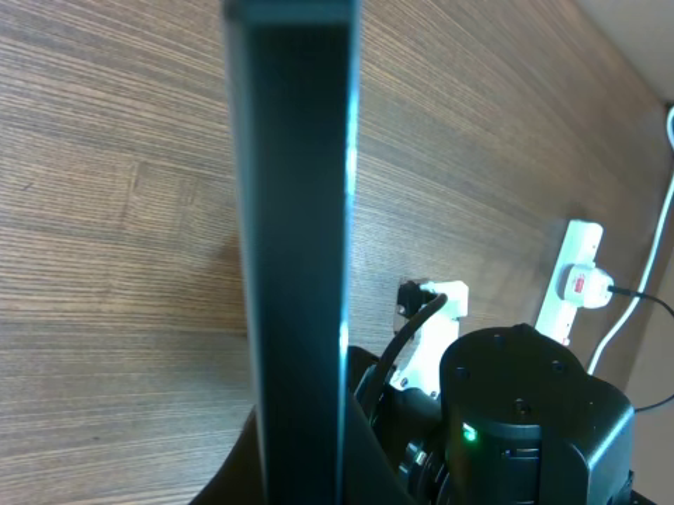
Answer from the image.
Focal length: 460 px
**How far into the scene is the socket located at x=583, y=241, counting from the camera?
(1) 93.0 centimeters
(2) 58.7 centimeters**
(2)

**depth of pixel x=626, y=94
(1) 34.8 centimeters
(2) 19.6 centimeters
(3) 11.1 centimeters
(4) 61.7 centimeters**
(4)

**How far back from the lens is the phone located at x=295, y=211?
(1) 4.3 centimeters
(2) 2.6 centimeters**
(1)

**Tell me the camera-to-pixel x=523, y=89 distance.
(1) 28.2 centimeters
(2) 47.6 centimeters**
(2)

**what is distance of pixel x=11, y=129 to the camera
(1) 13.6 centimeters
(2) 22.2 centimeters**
(2)

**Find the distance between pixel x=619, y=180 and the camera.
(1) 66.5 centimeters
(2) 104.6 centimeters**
(1)

